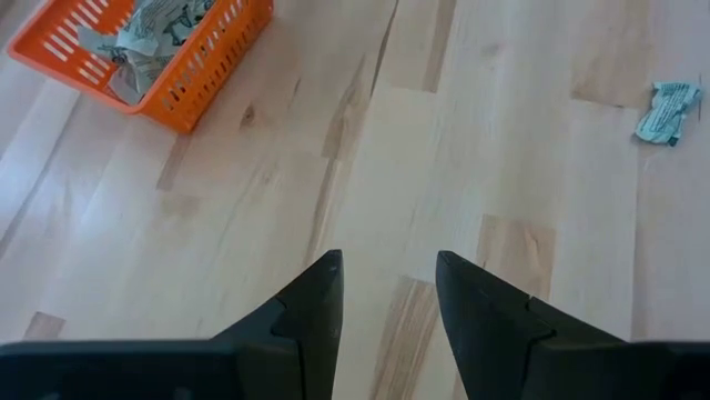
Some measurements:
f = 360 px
**Question:** Side offset from my fingertips to the basket seen at column 46, row 48? In inches, please. Round it.
**Answer:** left 9

**Question:** Distance of the basket seen at column 46, row 48 from the lens? In inches, please. Round it. Digits only.
**Answer:** 9

